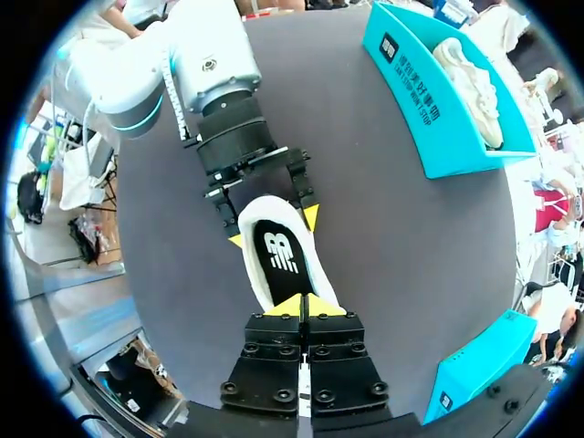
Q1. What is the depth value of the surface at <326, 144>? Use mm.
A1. That's 284 millimeters.

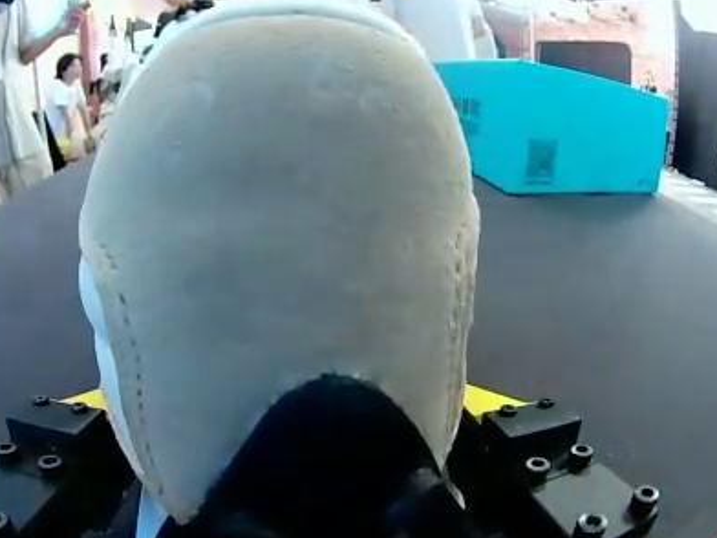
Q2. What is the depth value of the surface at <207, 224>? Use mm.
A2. That's 48 millimeters.

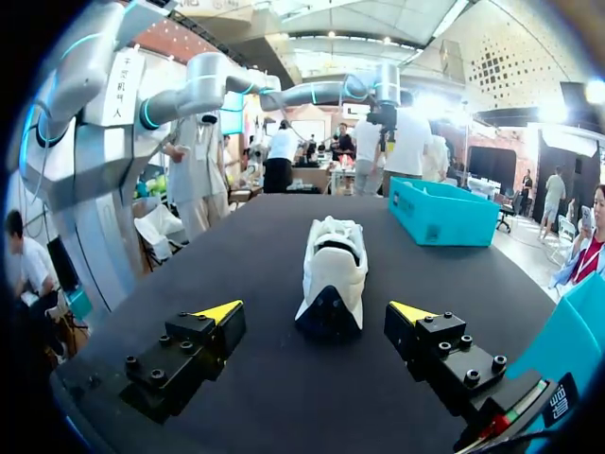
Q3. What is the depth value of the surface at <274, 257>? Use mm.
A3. That's 437 millimeters.

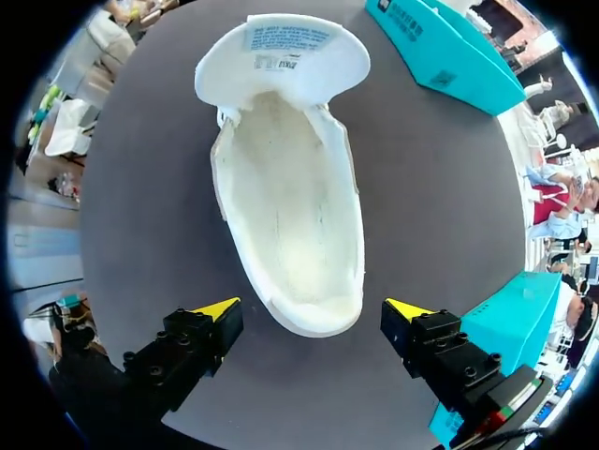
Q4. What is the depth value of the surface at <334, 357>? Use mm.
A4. That's 208 millimeters.

